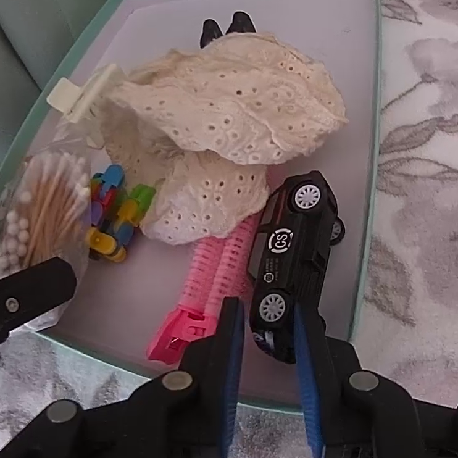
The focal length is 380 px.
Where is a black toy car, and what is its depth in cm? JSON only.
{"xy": [298, 229], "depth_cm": 13.7}
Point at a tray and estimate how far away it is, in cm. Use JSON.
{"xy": [318, 0], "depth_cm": 25.0}
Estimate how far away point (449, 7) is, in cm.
22.1
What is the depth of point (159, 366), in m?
0.16
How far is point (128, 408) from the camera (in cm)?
6.7
